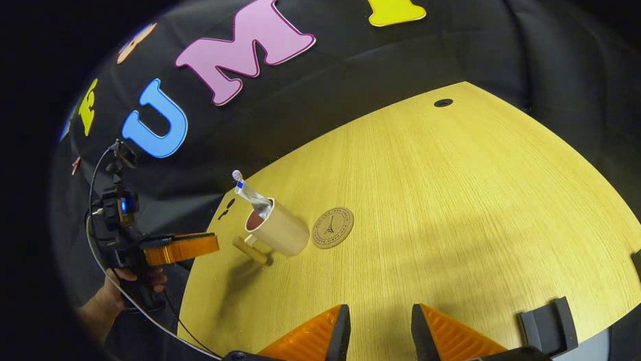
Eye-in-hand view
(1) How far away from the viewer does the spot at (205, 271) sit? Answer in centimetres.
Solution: around 60.4 centimetres
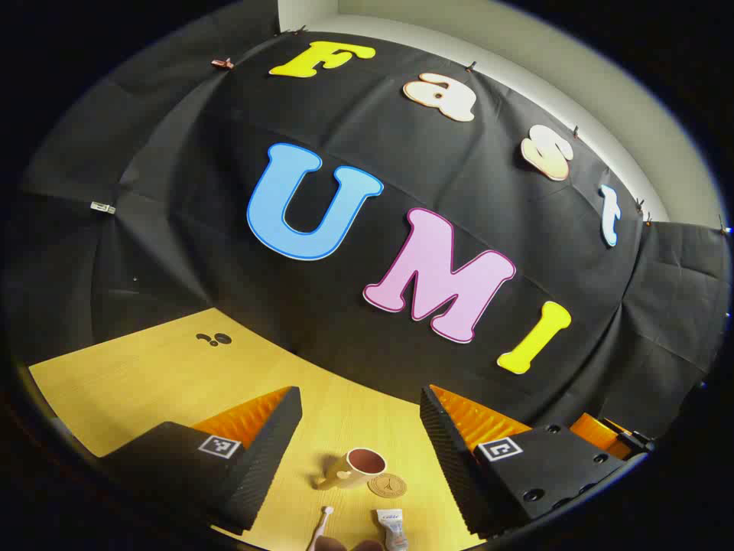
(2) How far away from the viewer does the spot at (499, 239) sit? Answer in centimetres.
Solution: around 59.0 centimetres
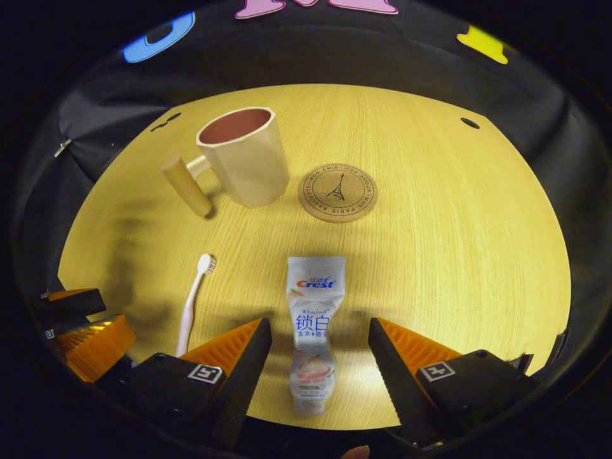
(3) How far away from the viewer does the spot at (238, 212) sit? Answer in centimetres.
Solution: around 24.1 centimetres
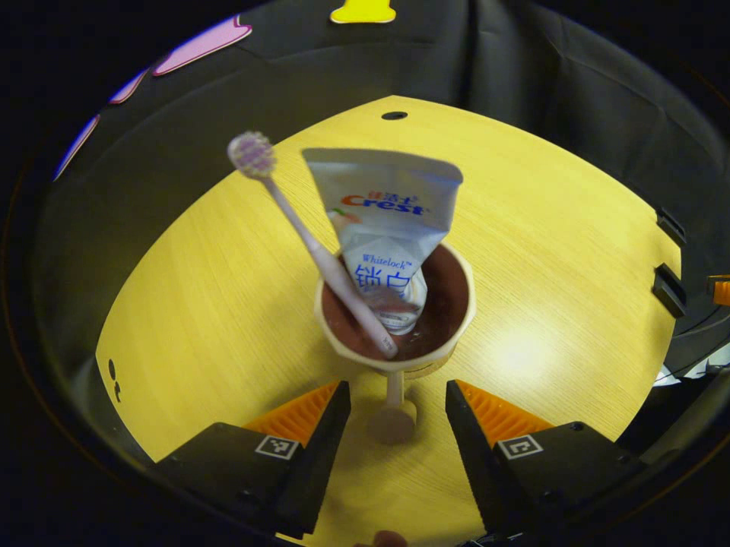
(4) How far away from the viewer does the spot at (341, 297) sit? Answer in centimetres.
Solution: around 11.7 centimetres
